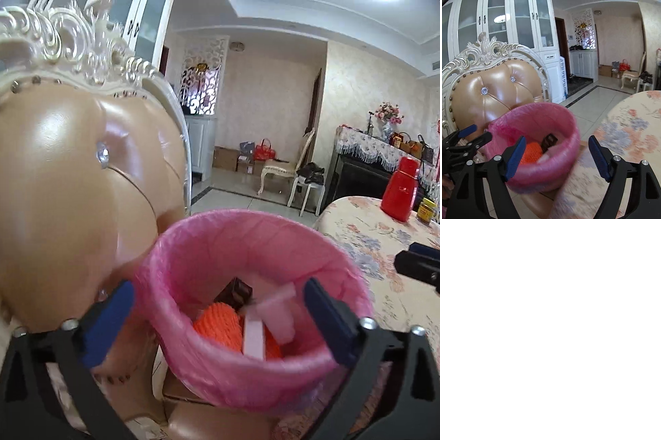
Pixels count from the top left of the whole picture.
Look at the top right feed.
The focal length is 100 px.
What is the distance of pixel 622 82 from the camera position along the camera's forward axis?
2.127 metres

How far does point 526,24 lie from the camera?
1.048m

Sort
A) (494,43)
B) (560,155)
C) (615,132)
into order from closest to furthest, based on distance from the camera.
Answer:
(560,155)
(615,132)
(494,43)

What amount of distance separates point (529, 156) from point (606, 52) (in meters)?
4.210

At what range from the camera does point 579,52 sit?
2.702 meters

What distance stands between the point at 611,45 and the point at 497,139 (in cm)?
421.8

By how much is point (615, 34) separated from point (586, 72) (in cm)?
199.1

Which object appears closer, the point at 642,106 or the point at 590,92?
the point at 642,106

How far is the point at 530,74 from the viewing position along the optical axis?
42.9 cm

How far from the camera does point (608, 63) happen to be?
10.722 ft

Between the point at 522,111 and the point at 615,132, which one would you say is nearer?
the point at 615,132

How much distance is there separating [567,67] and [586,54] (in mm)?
751

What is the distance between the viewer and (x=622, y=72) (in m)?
2.818

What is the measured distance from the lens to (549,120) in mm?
345

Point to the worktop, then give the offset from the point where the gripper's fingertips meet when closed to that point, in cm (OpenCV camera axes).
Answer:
[640, 134], offset (22.9, 2.8, 6.7)

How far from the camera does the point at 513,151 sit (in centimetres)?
8.5

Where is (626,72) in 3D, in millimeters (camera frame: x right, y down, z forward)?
(1859, -940, 1996)

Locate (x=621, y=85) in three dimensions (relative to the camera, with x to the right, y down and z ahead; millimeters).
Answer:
(1995, -693, 2455)
